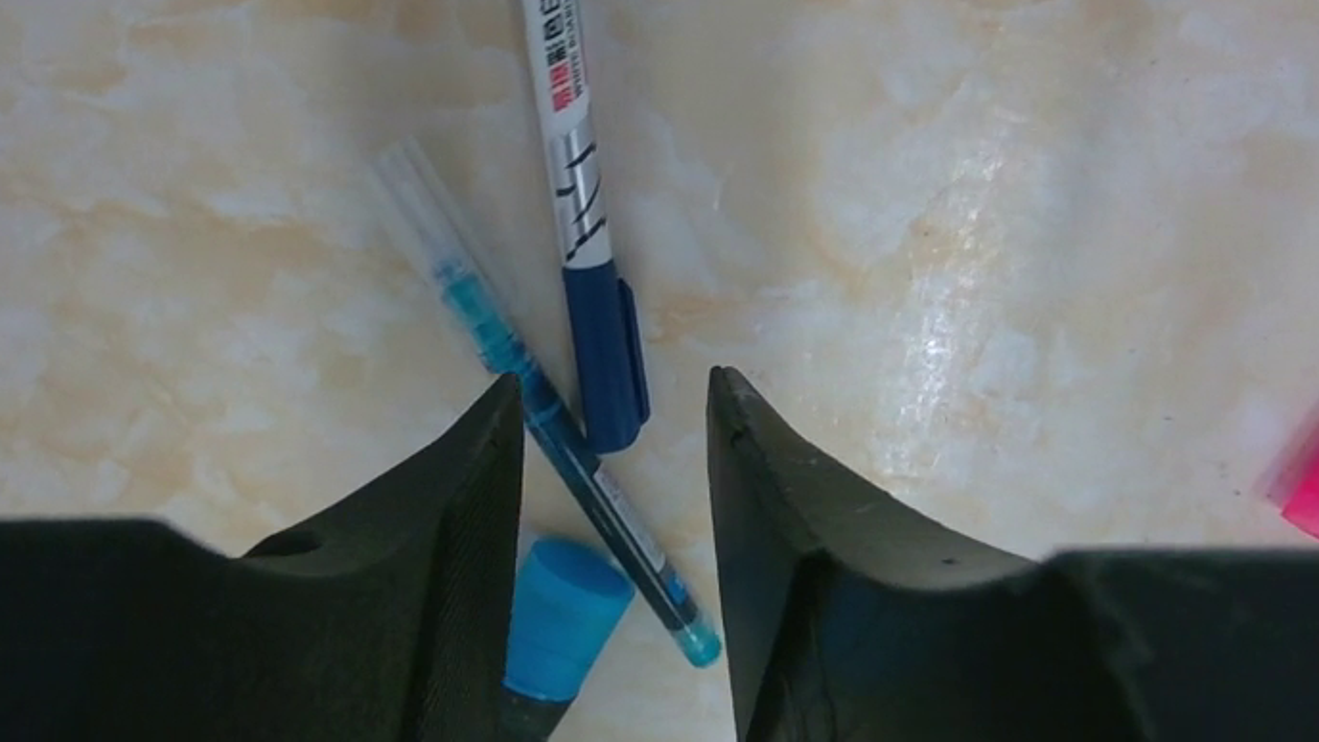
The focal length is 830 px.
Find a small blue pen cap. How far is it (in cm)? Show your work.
Position in the image: (576, 593)
Edges: (514, 691), (595, 550)
Apparent size = √((595 − 514)² + (691 − 550)²) = 163 px
Real size ≈ 3.7 cm
Distance = focal length × real size / apparent size = 830 × 3.7 / 163 = 18.8 cm
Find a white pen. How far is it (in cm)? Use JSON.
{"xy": [610, 369], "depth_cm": 17.2}
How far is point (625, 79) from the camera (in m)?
0.164
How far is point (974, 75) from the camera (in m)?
0.164
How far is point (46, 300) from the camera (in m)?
0.175
